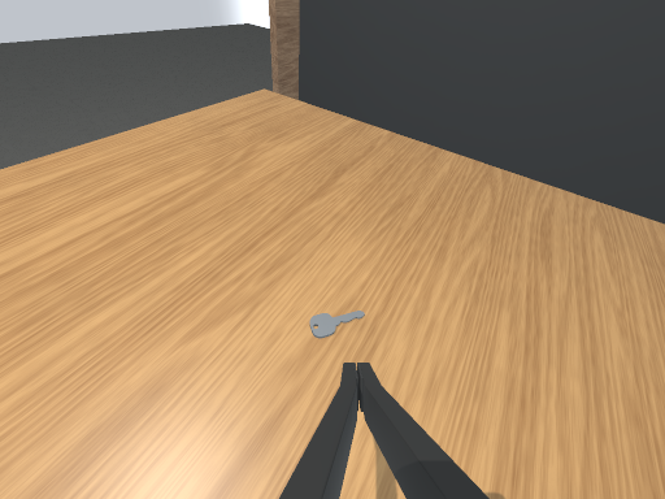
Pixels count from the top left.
What depth would a depth sensor at the camera report for the point at (631, 99)?
A) 780 mm
B) 1506 mm
C) 2908 mm
D) 404 mm
=> D
From where the camera sits, does the key at (330, 322) lie nearer than the point at (285, 116)?
A) No
B) Yes
=> B
Which one is farther, camera-wise: the point at (520, 285) or the point at (442, 407)?
A) the point at (520, 285)
B) the point at (442, 407)
=> A
Let me know the depth of the point at (444, 303).
A) 127 mm
B) 237 mm
C) 68 mm
=> B
how far away is the point at (435, 241) from the camera in this shot
A) 293 mm
B) 144 mm
=> A
What is the distance between the point at (444, 303) and the key at (330, 322), measured point to point?
A) 67 mm
B) 104 mm
=> B
How far from the point at (424, 24) is the point at (520, 285)?
A) 1006 mm
B) 484 mm
=> B
From this vantage point, how far off is the point at (424, 24)?
A) 480 mm
B) 870 mm
=> A
